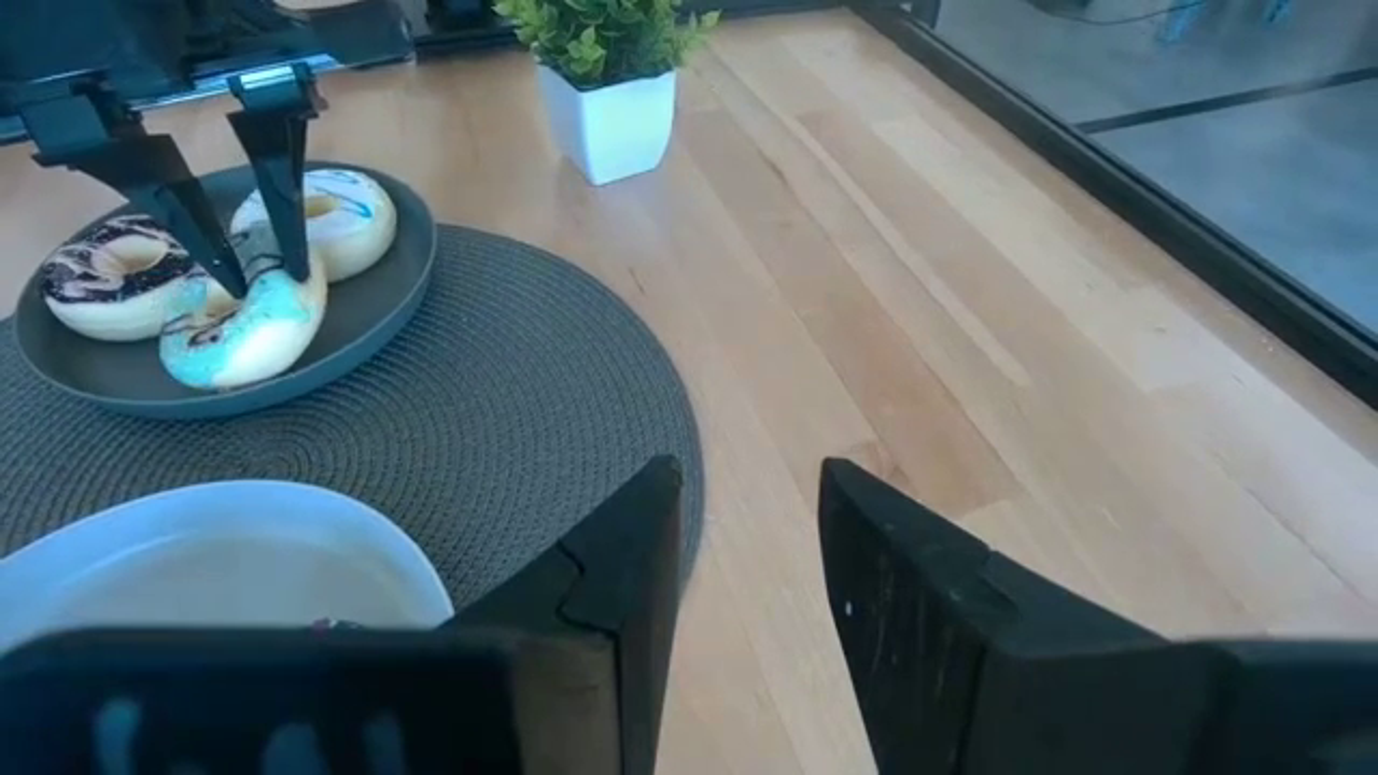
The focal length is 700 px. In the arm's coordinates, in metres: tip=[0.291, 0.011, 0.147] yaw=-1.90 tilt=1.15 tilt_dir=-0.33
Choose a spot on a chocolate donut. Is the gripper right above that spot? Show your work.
Chocolate donut: at (104, 270)
Going straight down, the gripper lands: below the picture
Offset right in the picture ≈ -0.300 m
Offset up in the picture ≈ 0.220 m
Picture right, in the arm's axes = (cos(yaw), sin(yaw)) = (cos(-1.90), sin(-1.90)) = (-0.323, -0.946)
Picture up, in the arm's axes = (-sin(yaw), cos(yaw)) = (0.946, -0.323)
Move = offset right × picture right + offset up × picture up = -0.300 × (-0.323, -0.946) + 0.220 × (0.946, -0.323) = (0.305, 0.213) m
Goal = tip + move = (0.291, 0.011) + (0.305, 0.213) = (0.596, 0.224) m
Distance to move = √(0.305² + 0.213²) = 0.372 m
Lined up (within 0.02 m)? 0.372 ≥ 0.02, so no
